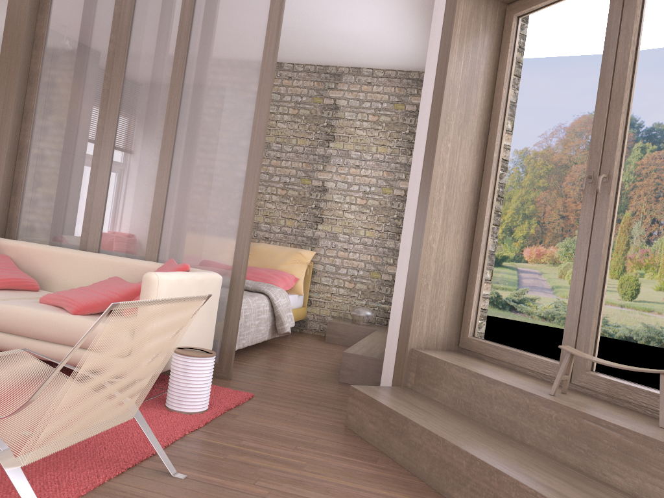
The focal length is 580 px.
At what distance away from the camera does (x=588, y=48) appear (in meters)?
3.12

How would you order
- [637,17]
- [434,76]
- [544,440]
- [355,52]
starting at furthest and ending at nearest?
[355,52]
[434,76]
[637,17]
[544,440]

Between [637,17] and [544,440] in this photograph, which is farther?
[637,17]

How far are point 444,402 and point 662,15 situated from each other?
2247 mm

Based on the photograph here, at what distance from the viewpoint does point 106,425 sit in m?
2.17

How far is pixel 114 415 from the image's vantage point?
2189 millimetres

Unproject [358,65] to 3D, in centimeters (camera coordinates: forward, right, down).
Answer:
(683, 32, -218)

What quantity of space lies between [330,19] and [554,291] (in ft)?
12.2

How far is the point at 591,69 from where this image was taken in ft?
10.1

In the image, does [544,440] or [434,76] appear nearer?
[544,440]

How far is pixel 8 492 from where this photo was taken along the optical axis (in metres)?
1.99

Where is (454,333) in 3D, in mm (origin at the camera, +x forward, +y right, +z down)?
(3709, 793, 546)

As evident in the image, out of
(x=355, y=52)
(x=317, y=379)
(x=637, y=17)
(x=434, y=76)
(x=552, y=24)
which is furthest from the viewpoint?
(x=355, y=52)

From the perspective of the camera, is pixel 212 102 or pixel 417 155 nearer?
pixel 417 155

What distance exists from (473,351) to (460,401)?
1.83 ft

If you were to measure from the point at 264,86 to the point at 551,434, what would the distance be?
9.55ft

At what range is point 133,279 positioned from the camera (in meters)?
4.02

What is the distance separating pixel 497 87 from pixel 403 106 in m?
3.11

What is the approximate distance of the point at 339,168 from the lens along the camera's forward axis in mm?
6890

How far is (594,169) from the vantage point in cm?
296

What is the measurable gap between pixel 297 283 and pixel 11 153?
124 inches

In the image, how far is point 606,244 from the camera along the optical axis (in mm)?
2855

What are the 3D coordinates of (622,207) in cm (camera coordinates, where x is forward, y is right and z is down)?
(281, 142, -20)
